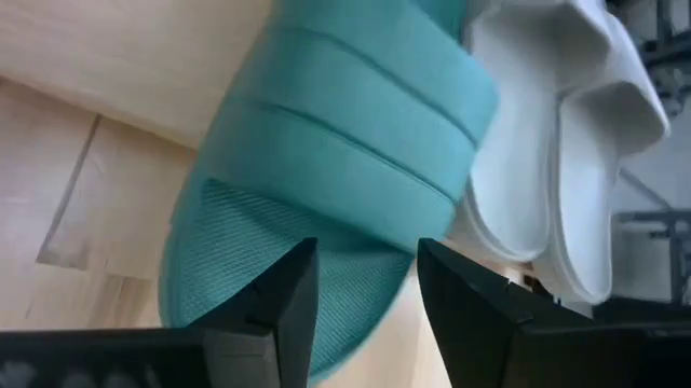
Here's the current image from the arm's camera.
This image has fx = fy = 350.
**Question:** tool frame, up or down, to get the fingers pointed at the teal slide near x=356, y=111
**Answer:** Up.

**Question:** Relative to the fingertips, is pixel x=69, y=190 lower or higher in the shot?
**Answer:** Higher.

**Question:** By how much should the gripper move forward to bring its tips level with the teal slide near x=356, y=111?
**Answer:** 17 mm.

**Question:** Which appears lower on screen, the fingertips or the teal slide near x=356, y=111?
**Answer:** The fingertips.

